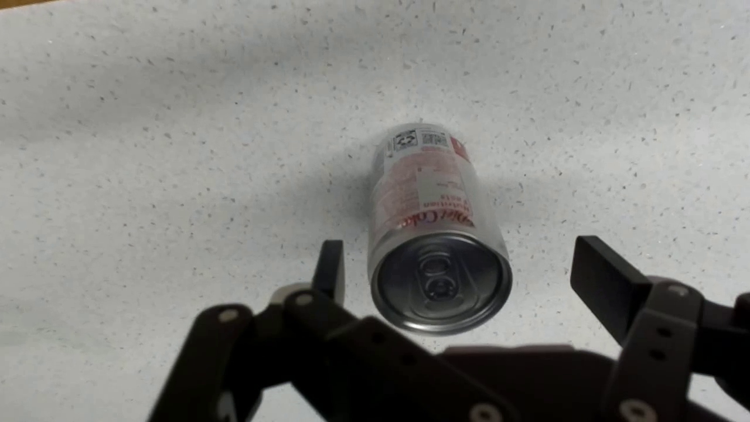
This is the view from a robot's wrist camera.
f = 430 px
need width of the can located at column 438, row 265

0.051 m

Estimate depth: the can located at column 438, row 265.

0.161 m

